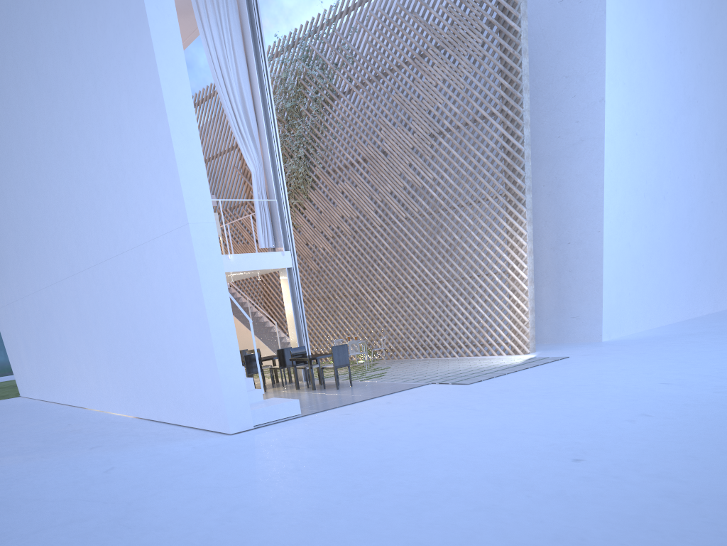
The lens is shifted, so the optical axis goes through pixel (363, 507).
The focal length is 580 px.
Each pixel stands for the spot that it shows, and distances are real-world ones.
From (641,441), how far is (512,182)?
15.3 ft

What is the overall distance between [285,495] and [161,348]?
2.69m

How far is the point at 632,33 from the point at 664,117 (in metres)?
1.08

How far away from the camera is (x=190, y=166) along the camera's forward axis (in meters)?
3.68

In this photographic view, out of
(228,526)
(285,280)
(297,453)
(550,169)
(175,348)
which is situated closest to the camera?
(228,526)

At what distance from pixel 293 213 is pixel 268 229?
2.57 meters

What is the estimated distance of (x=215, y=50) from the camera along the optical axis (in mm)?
5588

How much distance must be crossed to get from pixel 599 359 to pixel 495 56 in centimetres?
421

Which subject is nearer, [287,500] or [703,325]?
[287,500]

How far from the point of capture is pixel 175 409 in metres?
4.84

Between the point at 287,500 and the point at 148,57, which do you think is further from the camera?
the point at 148,57

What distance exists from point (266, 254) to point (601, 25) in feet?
13.6

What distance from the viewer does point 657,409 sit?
10.9 ft

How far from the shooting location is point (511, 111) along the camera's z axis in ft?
19.4

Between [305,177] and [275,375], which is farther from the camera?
[305,177]

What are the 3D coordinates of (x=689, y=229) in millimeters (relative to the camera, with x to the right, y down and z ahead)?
(4389, -3747, 7859)

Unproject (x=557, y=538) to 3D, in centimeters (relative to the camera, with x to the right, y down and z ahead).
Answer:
(61, 10, 185)

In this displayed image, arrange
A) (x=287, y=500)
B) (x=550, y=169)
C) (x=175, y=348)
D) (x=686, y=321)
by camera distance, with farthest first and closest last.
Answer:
1. (x=686, y=321)
2. (x=550, y=169)
3. (x=175, y=348)
4. (x=287, y=500)

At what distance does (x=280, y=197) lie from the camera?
6.15 metres

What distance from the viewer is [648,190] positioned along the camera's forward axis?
7024 millimetres

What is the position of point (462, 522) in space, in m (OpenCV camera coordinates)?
(0.35, 0.05, 2.07)

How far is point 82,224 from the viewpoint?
205 inches

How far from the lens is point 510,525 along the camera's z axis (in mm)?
2001
